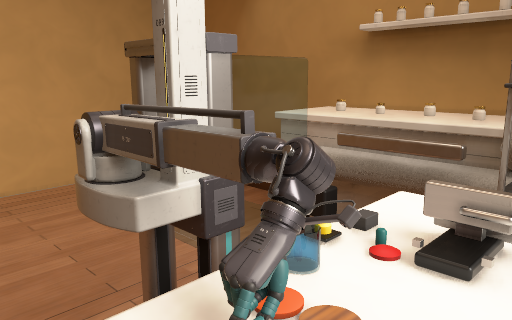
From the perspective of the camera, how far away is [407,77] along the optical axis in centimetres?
297.9

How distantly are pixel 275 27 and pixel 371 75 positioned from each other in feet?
3.531

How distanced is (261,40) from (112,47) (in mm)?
1766

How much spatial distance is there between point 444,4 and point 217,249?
241.8 centimetres

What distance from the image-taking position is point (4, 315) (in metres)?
2.007

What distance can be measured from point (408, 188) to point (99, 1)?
378.8 cm

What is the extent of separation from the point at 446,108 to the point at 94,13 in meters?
3.588

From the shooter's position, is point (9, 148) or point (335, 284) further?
point (9, 148)

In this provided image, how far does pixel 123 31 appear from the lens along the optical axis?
15.227 ft

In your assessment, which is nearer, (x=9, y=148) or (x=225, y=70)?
(x=225, y=70)

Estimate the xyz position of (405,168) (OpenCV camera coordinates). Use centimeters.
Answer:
(79.3, 4.5, 220.4)

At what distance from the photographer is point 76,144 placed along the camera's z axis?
3.605 feet

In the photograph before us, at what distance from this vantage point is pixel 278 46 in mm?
3775

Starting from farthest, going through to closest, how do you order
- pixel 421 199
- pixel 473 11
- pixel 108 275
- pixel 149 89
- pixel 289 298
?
pixel 473 11, pixel 108 275, pixel 149 89, pixel 421 199, pixel 289 298

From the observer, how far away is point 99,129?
105.9 cm

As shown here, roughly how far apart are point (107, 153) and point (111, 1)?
3951 mm

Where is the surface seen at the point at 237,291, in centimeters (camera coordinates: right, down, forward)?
(-2.3, 16.4, 51.7)

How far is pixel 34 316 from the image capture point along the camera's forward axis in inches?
78.59

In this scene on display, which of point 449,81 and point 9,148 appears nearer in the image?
point 449,81

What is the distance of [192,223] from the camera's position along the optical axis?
3.779ft

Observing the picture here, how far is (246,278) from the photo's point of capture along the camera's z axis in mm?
507

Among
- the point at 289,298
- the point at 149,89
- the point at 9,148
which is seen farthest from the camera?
the point at 9,148

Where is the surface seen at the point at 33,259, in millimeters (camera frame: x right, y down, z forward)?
(-1403, 628, 2621)
